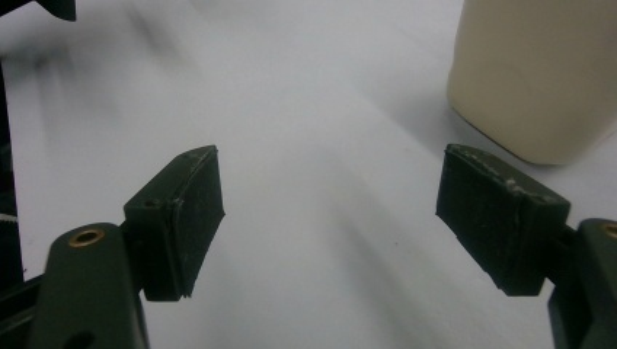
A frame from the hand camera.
Input: Distance, the spot at (434, 293) to the cup at (540, 74)? [cm] Reply in plain English.
Output: Measured in 3D, the distance from the spot at (434, 293) to the cup at (540, 74) is 10.6 centimetres.
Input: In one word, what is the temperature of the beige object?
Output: Unknown
Input: Work out which of the spot at (351, 207) and the spot at (434, 293) is closer to the camera. Reply in plain English.
Output: Of the spot at (351, 207) and the spot at (434, 293), the shallower in depth is the spot at (434, 293).
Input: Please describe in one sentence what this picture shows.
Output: The picture shows two dark gripper fingers held open above a smooth white surface, with a rounded beige object standing at the upper right.
Input: How much is the distance from the spot at (105, 229) to the spot at (597, 213)? [cm] Reply in plain English.
Output: The distance of the spot at (105, 229) from the spot at (597, 213) is about 20.1 centimetres.
Input: So which is further, the cup at (540, 74) or the spot at (82, 28)? Reply in plain English.
Output: Of the cup at (540, 74) and the spot at (82, 28), the more distant from the viewpoint is the spot at (82, 28).
